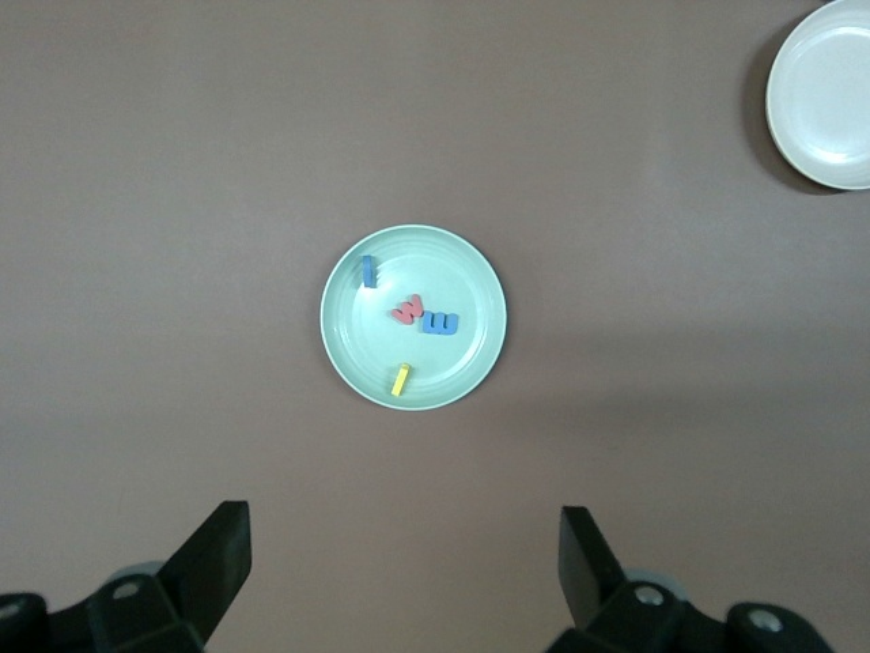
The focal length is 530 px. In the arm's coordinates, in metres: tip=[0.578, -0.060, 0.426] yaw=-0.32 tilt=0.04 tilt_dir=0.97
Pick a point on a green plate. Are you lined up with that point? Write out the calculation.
Green plate: pixel (418, 259)
Spot straight below the gripper: (426, 370)
Gap right in the image ≈ -0.006 m
Gap up in the image ≈ 0.123 m
Image right, in the arm's axes = (cos(yaw), sin(yaw)) = (cos(-0.32), sin(-0.32)) = (0.949, -0.315)
Image up, in the arm's axes = (-sin(yaw), cos(yaw)) = (0.315, 0.949)
Move = gap right × image right + gap up × image up = -0.006 × (0.949, -0.315) + 0.123 × (0.315, 0.949) = (0.033, 0.119) m
Target = tip + move = (0.578, -0.060) + (0.033, 0.119) = (0.611, 0.059) m
Distance to move = √(0.033² + 0.119²) = 0.123 m
Lined up (within 0.02 m)? 0.123 ≥ 0.02, so no
